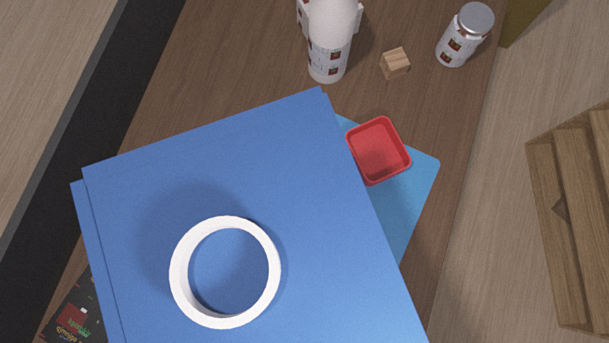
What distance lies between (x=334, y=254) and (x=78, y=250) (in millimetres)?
703

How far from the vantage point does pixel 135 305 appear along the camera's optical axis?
351 millimetres

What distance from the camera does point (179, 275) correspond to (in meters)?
0.335

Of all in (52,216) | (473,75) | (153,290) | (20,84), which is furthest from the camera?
(20,84)

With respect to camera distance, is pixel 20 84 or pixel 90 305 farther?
pixel 20 84

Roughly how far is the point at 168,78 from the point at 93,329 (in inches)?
21.93

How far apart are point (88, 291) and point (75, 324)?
0.214ft

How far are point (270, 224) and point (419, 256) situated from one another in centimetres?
56.1

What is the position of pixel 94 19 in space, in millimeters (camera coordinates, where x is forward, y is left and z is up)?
(2013, 1064, 769)

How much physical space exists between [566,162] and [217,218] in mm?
1708

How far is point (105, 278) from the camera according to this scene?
35.6cm

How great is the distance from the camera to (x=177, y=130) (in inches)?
35.41

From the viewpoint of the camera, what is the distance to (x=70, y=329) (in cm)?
79.6

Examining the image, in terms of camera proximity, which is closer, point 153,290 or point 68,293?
point 153,290

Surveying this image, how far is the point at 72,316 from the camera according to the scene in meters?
0.802

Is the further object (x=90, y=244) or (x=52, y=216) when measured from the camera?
(x=52, y=216)

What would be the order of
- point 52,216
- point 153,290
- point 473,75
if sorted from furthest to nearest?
point 473,75, point 52,216, point 153,290

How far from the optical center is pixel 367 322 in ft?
1.139

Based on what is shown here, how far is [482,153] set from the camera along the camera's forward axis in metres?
1.857

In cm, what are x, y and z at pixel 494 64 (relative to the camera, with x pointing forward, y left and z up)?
(195.6, -93.4, 52.3)

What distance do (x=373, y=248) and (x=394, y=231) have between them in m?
0.508

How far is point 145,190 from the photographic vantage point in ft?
1.225

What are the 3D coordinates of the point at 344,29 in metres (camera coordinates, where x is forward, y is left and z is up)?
(0.716, -0.073, 0.255)
